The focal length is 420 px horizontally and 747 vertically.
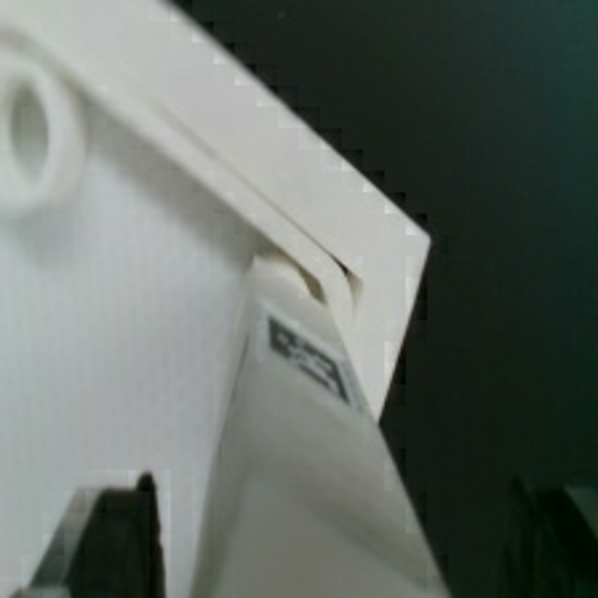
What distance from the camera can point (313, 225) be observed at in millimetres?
163

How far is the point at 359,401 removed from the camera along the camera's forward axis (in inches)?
4.01

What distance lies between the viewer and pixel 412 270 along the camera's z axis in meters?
0.17

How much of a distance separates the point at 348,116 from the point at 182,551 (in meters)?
0.13

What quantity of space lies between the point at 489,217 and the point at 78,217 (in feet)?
0.60

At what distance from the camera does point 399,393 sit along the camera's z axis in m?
0.20

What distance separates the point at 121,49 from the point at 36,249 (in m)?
0.07

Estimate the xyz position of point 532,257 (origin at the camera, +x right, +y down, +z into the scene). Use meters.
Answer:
(0.110, -0.010, 0.203)

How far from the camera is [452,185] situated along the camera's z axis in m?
0.20

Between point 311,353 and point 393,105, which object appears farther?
point 393,105

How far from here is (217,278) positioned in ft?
0.60

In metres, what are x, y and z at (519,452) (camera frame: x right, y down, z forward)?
(0.108, 0.045, 0.213)

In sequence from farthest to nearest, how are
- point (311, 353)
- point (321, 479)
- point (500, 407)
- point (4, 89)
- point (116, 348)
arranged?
point (500, 407)
point (116, 348)
point (4, 89)
point (311, 353)
point (321, 479)

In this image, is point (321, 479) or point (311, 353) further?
point (311, 353)

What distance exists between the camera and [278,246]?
0.17 m

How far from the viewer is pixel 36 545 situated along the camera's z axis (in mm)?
186

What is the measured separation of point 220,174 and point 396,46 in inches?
3.39

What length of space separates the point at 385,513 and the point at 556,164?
17.8cm

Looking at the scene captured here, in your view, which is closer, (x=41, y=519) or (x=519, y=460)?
(x=41, y=519)

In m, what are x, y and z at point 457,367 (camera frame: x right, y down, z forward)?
(0.075, 0.020, 0.204)

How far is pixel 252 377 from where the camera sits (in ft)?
0.26

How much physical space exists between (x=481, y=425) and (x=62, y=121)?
0.20 meters

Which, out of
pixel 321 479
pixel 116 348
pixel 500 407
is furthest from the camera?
pixel 500 407
